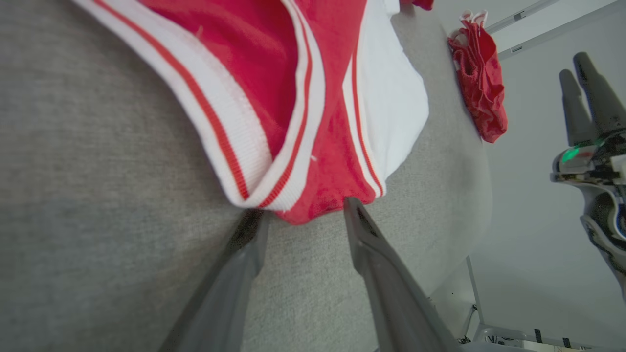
Please compare the spot at column 579, row 242 and the spot at column 380, row 128 and say which is nearer to the camera. Tell me briefly.
Should be the spot at column 380, row 128.
What distance is the spot at column 329, row 45 from the camera at? [centimeters] Tell me briefly.
It's roughly 10.3 centimetres from the lens.
Of the two, the spot at column 564, row 231 and the spot at column 231, row 95, which one is farther back? Tell me briefly.
The spot at column 564, row 231 is deeper.
